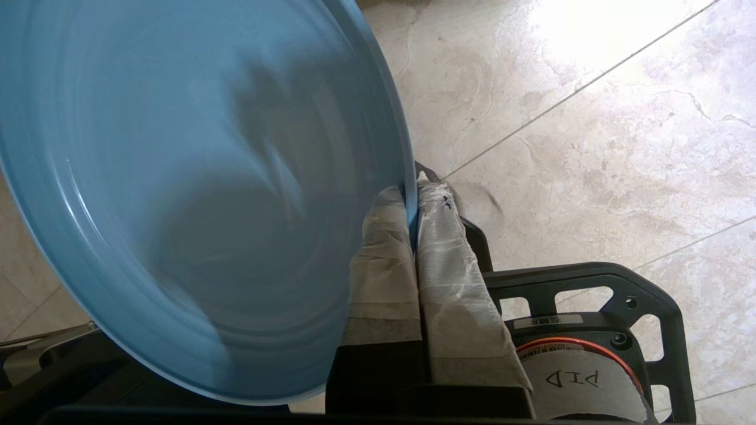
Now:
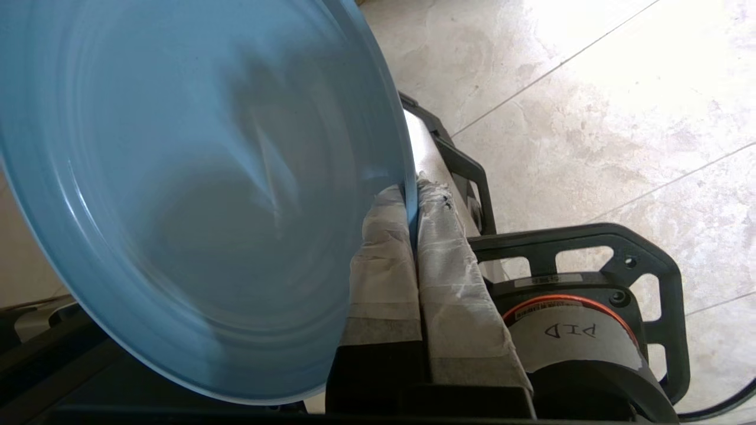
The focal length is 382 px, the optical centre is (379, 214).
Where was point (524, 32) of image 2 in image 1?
[529, 53]
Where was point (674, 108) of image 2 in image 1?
[721, 144]
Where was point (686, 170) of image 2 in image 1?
[734, 219]
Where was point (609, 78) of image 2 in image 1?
[637, 108]
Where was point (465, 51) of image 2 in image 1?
[456, 76]
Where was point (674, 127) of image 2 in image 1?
[720, 168]
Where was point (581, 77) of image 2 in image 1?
[602, 107]
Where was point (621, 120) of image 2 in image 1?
[652, 159]
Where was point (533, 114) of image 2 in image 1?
[542, 152]
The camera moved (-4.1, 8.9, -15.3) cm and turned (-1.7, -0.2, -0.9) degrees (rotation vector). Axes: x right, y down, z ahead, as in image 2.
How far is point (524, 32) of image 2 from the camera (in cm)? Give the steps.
In image 1: (529, 53)
Lens distortion: small
With the camera's turn undone = (529, 53) rotated by (1.7, 0.2, 0.9) degrees = (535, 42)
Parallax in x = 535 - 524 = 11 px
Pixels from centre = 535 - 379 = 156 px
Depth = (focal length * move right - pixels from centre * move ahead) / parallax = (382 * (-4.1) - 156 * (-15.3)) / 11 = (-1566.2 - (-2386.8)) / 11 = 820.6 / 11 = 74.6 cm
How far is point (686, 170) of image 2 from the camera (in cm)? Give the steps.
In image 1: (734, 219)
Lens distortion: small
With the camera's turn undone = (734, 219) rotated by (1.7, 0.2, 0.9) degrees = (736, 213)
Parallax in x = 736 - 686 = 50 px
Pixels from centre = 736 - 379 = 357 px
Depth = (focal length * move right - pixels from centre * move ahead) / parallax = (382 * (-4.1) - 357 * (-15.3)) / 50 = (-1566.2 - (-5462.1)) / 50 = 3895.9 / 50 = 77.9 cm
